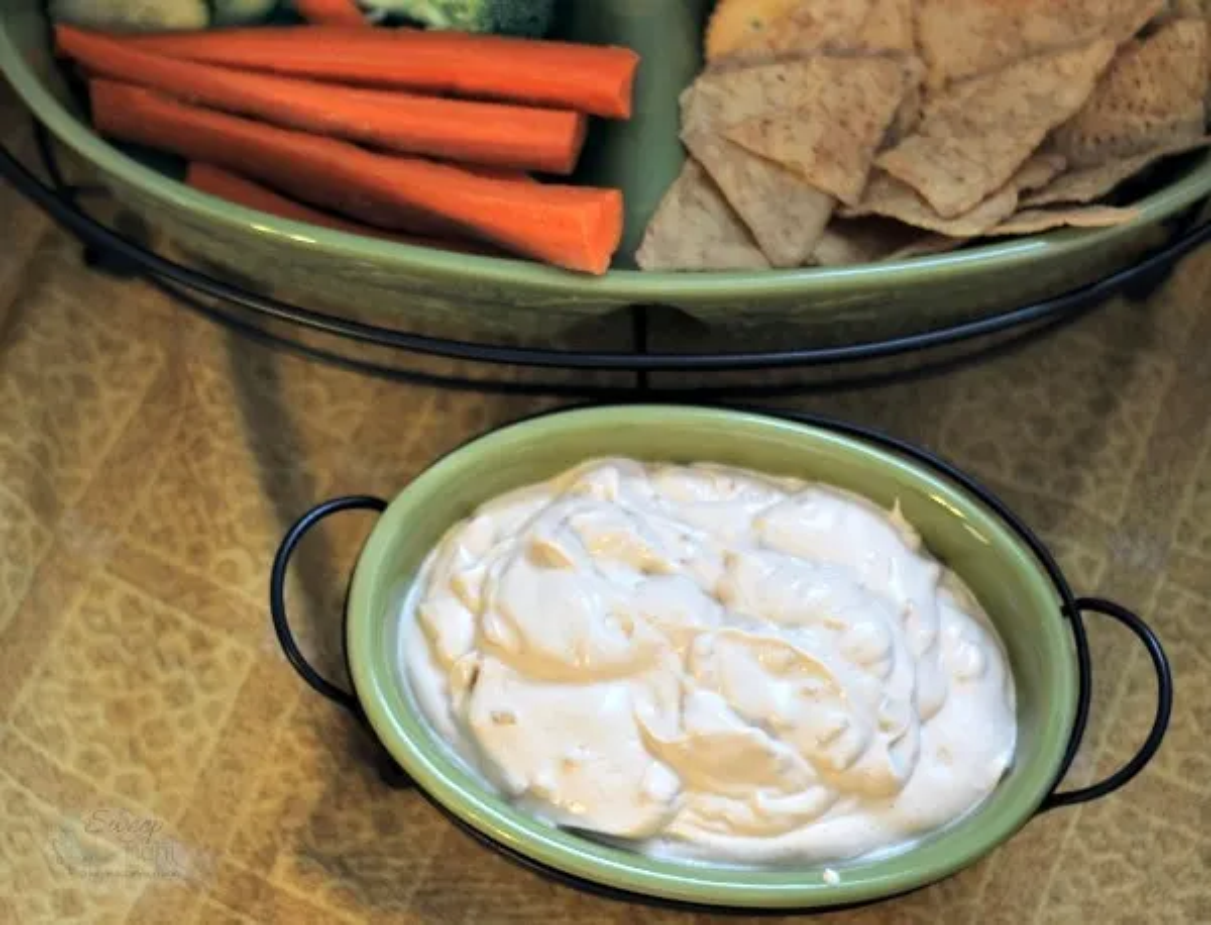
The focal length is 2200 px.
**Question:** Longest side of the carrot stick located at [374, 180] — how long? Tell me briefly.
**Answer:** Best guess, 121 mm.

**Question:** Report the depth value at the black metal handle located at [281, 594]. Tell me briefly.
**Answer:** It's about 465 mm away.

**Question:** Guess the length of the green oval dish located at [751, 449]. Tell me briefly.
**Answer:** Maybe 152 mm.

